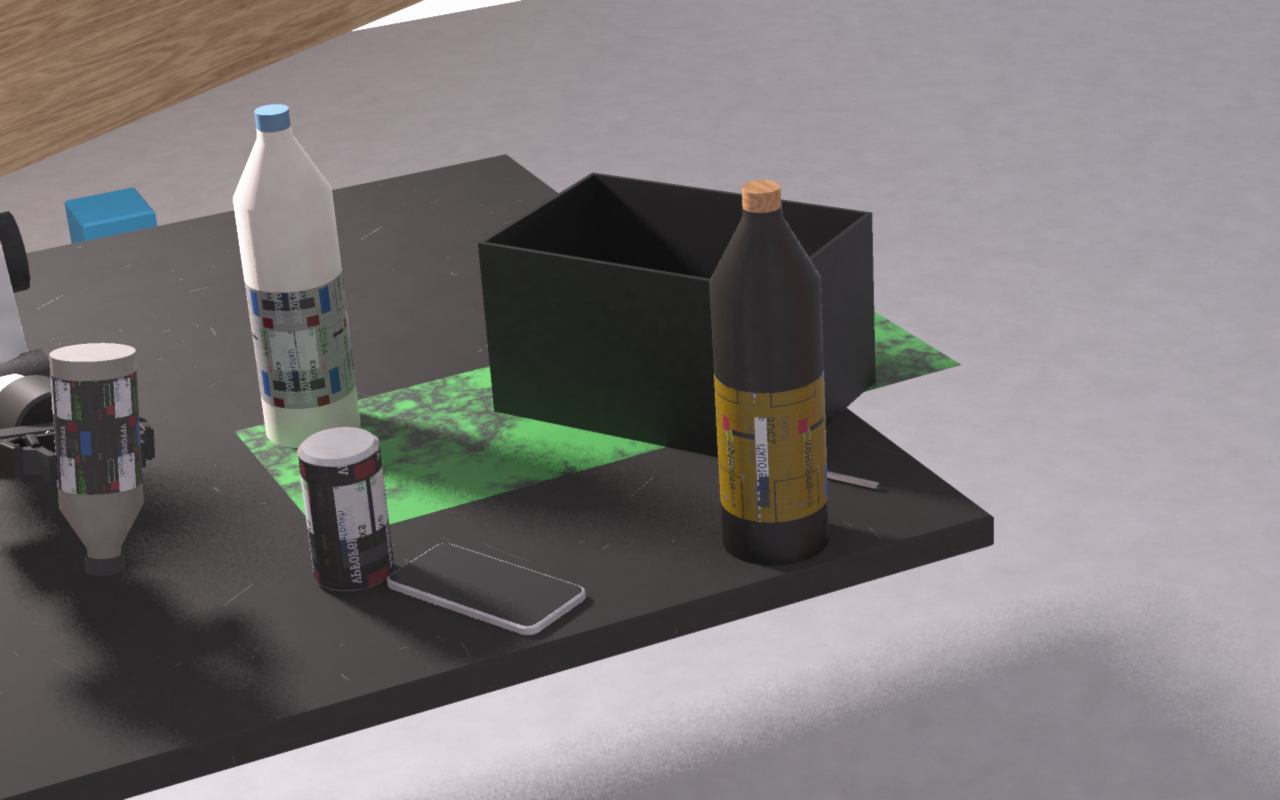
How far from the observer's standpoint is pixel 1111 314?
4592 mm

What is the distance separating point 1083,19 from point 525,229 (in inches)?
174.95

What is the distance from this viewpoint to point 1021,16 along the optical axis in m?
6.436

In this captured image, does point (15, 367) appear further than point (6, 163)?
No

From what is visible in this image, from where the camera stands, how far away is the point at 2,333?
204.3 centimetres

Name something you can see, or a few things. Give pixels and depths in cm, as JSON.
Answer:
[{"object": "can", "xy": [346, 509], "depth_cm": 189.6}]

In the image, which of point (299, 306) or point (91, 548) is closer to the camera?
point (91, 548)

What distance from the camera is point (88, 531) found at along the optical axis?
6.040 ft

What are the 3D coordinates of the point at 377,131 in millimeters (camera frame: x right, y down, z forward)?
(-650, -665, 5879)

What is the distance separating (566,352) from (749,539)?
0.317m

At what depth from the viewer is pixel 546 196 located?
9.026 feet

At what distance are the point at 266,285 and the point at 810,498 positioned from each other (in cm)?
54.3

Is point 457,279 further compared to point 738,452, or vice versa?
point 457,279

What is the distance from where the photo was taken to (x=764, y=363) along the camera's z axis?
1.854 meters

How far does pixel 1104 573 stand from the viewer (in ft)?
12.112

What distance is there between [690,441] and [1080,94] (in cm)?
390.7

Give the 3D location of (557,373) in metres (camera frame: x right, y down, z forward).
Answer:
(-0.075, -0.024, 2.170)

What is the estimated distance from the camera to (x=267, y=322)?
84.05 inches
